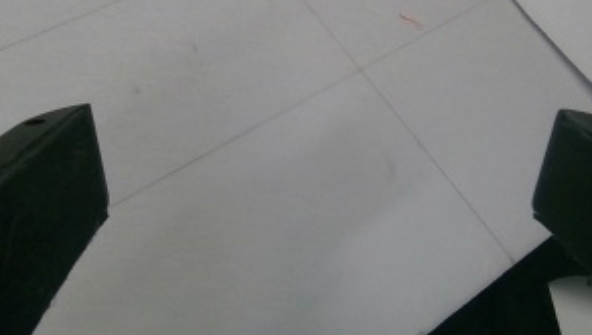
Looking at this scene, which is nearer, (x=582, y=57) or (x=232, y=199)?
(x=232, y=199)

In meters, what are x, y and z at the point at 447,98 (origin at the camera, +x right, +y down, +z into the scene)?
(0.071, -0.032, 0.207)

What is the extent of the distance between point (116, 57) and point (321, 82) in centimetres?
9.4

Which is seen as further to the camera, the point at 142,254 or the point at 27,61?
the point at 27,61

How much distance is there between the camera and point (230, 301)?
165 millimetres

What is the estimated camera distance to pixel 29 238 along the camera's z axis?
0.218 feet

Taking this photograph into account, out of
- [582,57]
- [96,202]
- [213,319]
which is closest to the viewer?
[96,202]

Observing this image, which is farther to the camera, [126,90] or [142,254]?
[126,90]

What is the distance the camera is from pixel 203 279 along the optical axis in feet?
0.548

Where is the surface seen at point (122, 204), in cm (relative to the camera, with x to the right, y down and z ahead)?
(-6.9, 1.5, 17.4)

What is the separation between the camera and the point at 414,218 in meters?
0.184

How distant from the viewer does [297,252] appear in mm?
174

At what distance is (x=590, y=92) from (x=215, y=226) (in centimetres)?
19.1

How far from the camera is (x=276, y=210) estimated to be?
180 millimetres

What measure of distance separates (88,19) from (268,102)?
95mm

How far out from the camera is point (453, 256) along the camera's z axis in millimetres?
180

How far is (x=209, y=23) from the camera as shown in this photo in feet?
0.691

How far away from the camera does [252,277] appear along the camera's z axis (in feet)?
0.554

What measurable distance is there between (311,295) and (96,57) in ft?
0.463

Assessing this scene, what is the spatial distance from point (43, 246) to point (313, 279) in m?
0.116

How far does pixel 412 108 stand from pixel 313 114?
4.7 centimetres

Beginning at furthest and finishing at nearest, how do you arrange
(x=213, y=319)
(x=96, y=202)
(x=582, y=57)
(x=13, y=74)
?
(x=582, y=57) → (x=13, y=74) → (x=213, y=319) → (x=96, y=202)

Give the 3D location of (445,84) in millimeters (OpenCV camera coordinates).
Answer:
(71, -40, 210)
